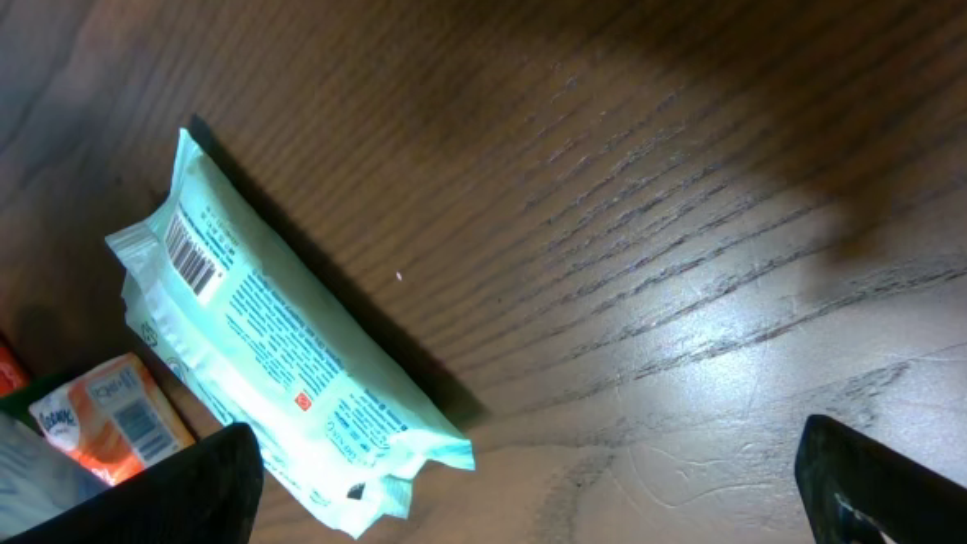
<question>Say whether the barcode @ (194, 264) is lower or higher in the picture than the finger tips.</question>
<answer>higher</answer>
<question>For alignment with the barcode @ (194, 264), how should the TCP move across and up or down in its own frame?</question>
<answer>10.1 cm left; 0.6 cm up</answer>
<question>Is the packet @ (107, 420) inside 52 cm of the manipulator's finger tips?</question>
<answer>yes</answer>
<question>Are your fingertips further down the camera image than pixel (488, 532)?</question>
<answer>no</answer>
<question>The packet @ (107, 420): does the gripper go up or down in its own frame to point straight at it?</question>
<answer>down</answer>
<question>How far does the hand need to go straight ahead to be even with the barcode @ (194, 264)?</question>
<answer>7.7 cm</answer>
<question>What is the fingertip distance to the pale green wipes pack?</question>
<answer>10.6 cm</answer>
